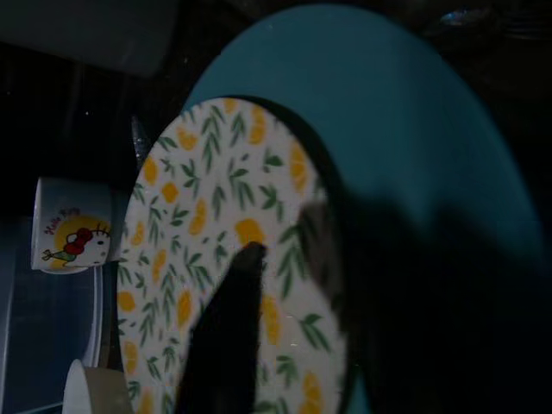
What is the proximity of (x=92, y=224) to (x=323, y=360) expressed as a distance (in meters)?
0.262

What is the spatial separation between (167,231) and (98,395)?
0.432 ft

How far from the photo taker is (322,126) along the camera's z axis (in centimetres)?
12.8

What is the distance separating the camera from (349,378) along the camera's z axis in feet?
0.362

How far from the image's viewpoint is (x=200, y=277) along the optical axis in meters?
0.172

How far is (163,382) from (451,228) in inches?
7.23

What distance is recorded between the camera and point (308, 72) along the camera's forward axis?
0.140 m

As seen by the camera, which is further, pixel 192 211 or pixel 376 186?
pixel 192 211

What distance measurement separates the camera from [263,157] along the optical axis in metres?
0.139

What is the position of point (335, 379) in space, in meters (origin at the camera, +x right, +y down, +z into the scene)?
(0.020, 0.058, 0.114)

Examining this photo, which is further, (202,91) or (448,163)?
(202,91)

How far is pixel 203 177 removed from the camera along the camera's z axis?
6.79 inches

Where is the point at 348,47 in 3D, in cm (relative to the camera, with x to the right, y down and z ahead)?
(2.5, -5.5, 12.3)

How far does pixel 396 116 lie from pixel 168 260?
145 mm

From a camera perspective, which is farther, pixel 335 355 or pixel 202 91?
pixel 202 91

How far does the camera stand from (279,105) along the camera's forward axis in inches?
5.61

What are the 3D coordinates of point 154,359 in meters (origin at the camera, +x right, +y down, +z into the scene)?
(-0.074, 0.095, 0.209)

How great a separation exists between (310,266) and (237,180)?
0.055 m

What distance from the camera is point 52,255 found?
298mm

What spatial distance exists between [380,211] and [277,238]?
4.3cm

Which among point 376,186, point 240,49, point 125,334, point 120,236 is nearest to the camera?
point 376,186

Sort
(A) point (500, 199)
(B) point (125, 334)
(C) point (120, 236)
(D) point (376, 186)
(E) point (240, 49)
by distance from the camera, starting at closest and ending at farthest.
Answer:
(A) point (500, 199), (D) point (376, 186), (E) point (240, 49), (B) point (125, 334), (C) point (120, 236)

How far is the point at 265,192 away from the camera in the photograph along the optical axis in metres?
0.138
